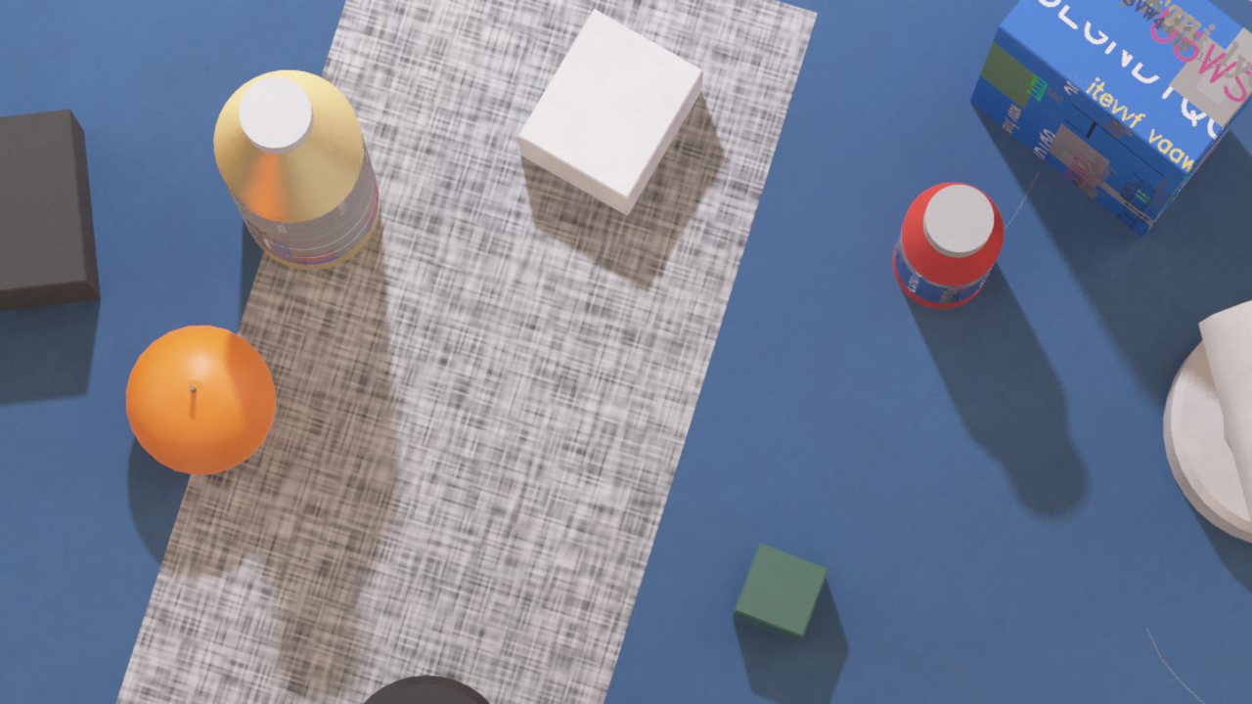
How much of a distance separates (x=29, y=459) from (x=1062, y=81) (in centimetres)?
50.5

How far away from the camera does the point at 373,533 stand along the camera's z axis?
1894 millimetres

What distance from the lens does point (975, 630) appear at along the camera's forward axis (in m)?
1.89

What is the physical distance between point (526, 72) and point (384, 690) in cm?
31.9

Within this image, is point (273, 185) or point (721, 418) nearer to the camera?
point (273, 185)

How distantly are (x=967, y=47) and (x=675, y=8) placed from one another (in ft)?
0.45

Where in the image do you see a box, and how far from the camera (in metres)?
(610, 111), 1.879 metres

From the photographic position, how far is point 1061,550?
1.89 m

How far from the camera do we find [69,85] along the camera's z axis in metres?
1.93

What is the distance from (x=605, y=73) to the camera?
6.172 ft

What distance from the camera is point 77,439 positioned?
6.236 ft

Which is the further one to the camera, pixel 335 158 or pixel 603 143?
pixel 603 143

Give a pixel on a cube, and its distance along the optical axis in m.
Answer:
(780,593), 1.857 m

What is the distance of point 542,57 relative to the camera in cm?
192.7

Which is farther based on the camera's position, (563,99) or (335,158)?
(563,99)

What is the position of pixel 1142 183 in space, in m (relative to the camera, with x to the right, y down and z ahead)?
(0.228, -0.074, 1.828)

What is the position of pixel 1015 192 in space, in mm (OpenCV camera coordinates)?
(180, -74, 1918)

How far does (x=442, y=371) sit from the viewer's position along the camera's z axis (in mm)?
1905

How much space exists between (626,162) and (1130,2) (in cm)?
24.7
